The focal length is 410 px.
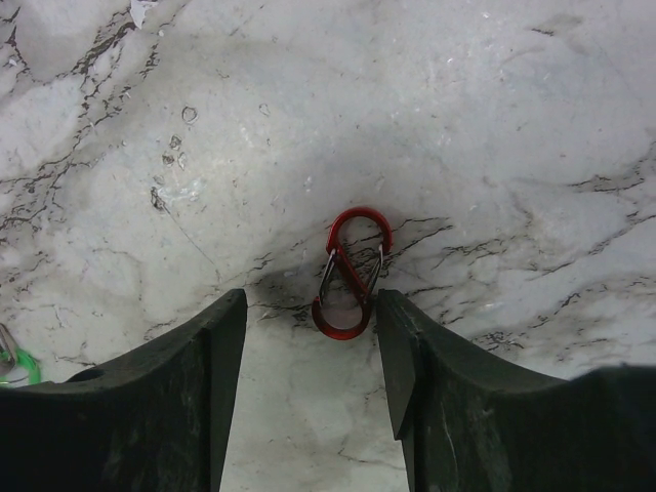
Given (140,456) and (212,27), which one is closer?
(140,456)

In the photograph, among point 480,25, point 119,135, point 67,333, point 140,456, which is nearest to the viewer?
point 140,456

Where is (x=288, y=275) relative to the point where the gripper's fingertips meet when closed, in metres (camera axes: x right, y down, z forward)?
(-0.009, -0.008, 0.007)

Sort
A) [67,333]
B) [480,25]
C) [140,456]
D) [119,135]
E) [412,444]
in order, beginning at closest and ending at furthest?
1. [140,456]
2. [412,444]
3. [480,25]
4. [119,135]
5. [67,333]

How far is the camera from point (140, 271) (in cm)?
16.6

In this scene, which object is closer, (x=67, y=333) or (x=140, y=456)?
(x=140, y=456)

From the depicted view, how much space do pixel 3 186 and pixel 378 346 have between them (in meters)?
0.168

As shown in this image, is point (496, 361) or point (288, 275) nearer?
point (496, 361)

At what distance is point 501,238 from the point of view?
0.140 m

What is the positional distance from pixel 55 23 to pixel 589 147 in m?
0.189

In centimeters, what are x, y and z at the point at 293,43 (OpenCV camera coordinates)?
(-1.2, -6.8, 13.3)

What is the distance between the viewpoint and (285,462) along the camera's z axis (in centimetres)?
18.1

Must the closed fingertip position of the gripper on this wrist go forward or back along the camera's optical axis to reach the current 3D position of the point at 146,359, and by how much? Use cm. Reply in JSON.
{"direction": "back", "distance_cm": 6.6}

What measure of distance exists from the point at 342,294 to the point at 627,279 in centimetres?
9.9

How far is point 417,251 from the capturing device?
0.146 meters

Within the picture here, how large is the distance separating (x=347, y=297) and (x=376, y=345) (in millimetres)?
23

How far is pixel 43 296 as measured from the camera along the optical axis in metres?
0.178

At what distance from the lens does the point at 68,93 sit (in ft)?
0.495

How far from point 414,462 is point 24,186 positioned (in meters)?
0.179

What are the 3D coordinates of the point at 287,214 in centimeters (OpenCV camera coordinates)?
(-1.6, -1.2, 15.0)

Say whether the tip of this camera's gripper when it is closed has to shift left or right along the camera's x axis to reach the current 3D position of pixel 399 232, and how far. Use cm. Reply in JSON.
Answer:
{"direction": "right", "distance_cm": 3.2}

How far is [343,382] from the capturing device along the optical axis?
0.165m

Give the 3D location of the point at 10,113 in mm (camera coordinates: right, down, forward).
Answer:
(-125, -53, 157)

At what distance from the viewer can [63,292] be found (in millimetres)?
176

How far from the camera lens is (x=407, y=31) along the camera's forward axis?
5.00 inches

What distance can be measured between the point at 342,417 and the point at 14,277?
0.157m

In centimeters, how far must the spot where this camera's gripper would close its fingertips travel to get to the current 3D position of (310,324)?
1.7
